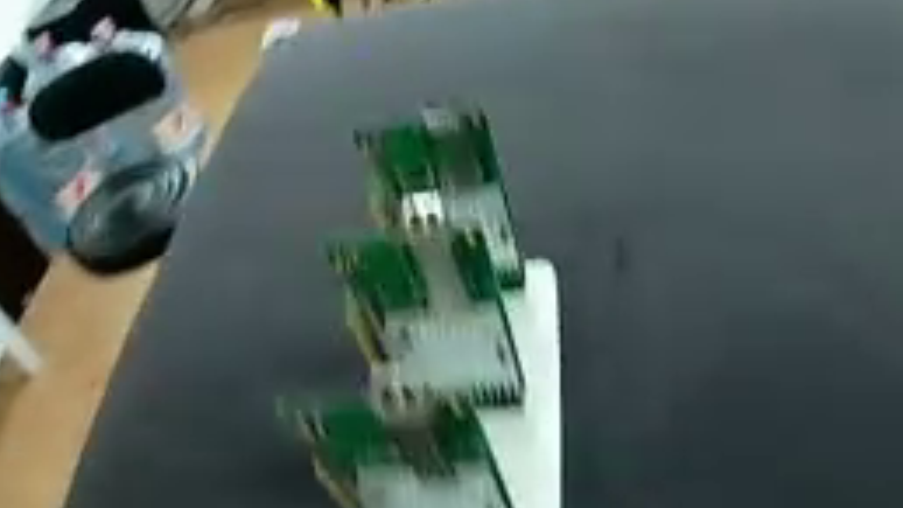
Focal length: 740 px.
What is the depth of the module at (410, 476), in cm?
26.2
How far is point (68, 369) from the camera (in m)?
1.72
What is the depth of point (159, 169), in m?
1.47
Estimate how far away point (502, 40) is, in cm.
64.5
